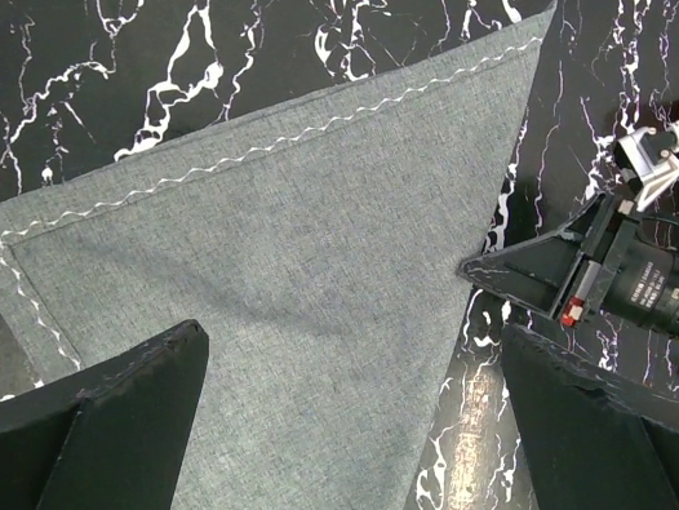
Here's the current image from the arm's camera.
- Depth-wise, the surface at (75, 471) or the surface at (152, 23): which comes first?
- the surface at (75, 471)
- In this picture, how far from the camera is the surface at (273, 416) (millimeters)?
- ~367 millimetres
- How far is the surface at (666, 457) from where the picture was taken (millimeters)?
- ~68 millimetres
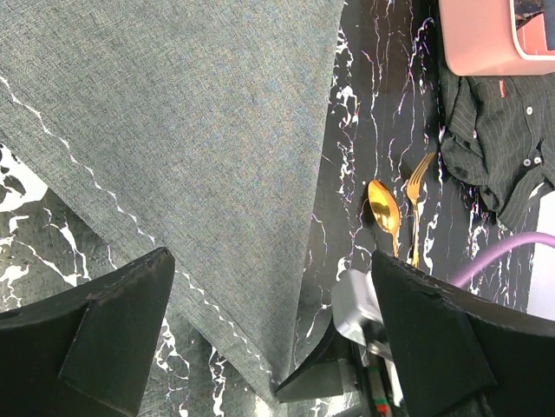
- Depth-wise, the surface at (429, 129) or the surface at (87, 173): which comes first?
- the surface at (87, 173)
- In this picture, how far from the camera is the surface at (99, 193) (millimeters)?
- ~242 millimetres
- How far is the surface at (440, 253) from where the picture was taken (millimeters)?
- ~511 millimetres
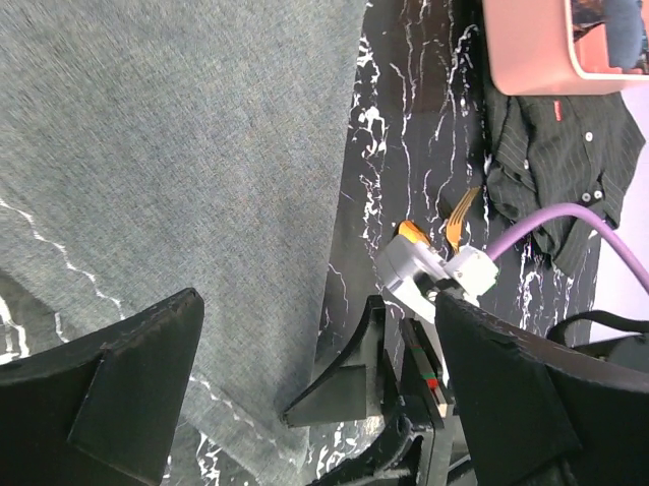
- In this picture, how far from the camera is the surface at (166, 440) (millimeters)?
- ~113 millimetres
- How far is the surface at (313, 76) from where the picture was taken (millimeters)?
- ~310 millimetres
